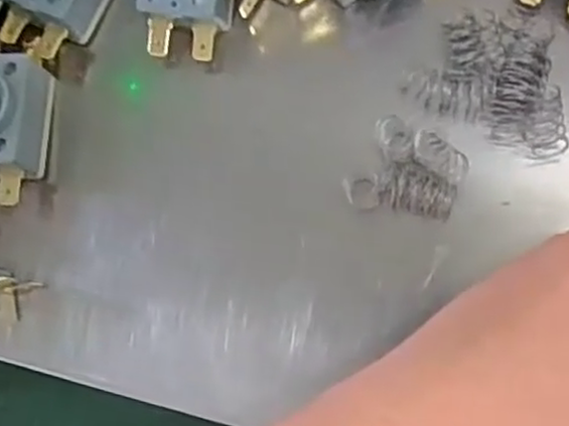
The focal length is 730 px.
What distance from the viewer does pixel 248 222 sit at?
230 millimetres

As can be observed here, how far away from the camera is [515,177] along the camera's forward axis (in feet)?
0.714

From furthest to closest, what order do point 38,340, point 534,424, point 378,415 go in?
point 38,340 > point 378,415 > point 534,424

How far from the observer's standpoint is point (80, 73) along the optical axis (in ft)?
0.869

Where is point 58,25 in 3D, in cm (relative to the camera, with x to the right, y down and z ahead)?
(-7.3, -6.0, 24.5)

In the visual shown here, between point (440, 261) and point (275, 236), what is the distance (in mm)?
51

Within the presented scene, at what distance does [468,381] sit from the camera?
15.6 centimetres

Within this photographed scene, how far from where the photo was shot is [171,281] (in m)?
0.229

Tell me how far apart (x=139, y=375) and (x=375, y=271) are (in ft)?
0.258

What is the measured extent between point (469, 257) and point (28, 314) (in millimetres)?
141

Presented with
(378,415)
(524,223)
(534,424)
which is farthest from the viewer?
(524,223)

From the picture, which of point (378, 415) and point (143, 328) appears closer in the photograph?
point (378, 415)

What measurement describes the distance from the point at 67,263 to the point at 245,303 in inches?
2.43

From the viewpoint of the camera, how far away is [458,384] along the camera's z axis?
0.157m

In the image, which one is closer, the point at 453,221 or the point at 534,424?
the point at 534,424

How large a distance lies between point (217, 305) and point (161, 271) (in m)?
0.021

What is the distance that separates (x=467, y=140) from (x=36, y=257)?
14.4 cm

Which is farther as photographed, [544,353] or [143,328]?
[143,328]

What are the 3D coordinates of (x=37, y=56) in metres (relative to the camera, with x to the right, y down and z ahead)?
(-0.081, -0.051, 0.248)

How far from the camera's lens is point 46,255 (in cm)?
24.4

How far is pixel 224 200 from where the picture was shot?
0.767ft

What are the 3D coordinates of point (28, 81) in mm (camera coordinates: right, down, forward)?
(-81, -41, 239)

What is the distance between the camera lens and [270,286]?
22.2cm
